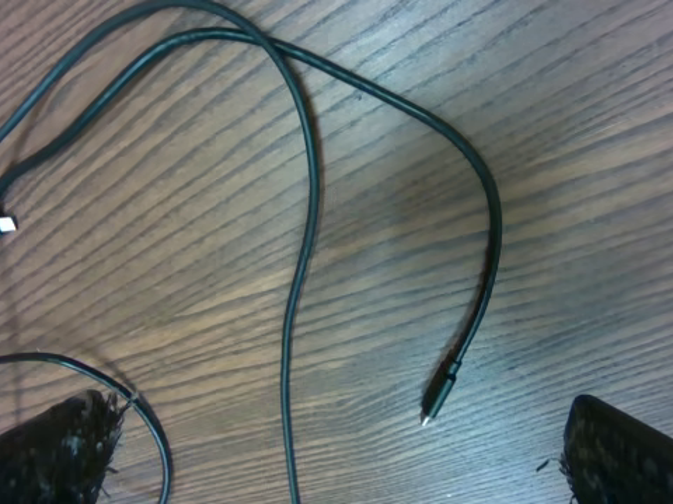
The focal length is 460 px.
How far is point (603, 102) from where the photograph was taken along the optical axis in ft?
0.541

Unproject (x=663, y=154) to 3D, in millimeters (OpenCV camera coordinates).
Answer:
(122, -36, 166)

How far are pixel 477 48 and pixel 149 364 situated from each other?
22.1cm

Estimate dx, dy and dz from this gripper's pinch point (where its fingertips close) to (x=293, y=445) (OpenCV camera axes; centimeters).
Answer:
(-2.5, 6.9, 14.7)

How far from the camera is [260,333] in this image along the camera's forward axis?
8.91 inches

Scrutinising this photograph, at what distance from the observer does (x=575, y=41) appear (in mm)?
161

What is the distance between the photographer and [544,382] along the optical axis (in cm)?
20.2

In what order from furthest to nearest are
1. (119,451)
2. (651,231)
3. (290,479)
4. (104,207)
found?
(119,451)
(290,479)
(104,207)
(651,231)

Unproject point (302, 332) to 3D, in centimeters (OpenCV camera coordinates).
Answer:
(-1.7, 3.9, 22.1)

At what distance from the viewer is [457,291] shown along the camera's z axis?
7.80 inches

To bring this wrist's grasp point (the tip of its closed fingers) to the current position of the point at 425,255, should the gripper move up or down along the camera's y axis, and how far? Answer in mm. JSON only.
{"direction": "up", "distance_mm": 33}

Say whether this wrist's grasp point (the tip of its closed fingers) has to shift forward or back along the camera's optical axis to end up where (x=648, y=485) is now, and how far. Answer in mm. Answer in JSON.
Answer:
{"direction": "back", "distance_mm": 24}

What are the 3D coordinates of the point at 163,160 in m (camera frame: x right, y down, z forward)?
(-0.080, -0.042, 0.211)

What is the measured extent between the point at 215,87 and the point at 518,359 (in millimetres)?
178

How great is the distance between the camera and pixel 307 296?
215 mm

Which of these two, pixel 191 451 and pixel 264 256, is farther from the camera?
pixel 191 451

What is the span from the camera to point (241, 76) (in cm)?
19.2

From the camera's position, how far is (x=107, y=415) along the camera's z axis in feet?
0.304

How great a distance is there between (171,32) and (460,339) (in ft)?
0.601

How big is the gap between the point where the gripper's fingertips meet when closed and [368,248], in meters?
0.113

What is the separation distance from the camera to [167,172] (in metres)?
0.212

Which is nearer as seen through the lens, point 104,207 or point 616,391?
point 616,391

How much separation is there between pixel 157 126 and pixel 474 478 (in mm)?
227

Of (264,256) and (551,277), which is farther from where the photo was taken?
(264,256)

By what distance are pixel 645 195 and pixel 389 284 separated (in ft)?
0.352

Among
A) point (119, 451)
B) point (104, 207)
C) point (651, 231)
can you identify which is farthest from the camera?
point (119, 451)

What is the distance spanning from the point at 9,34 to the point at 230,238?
5.41 inches
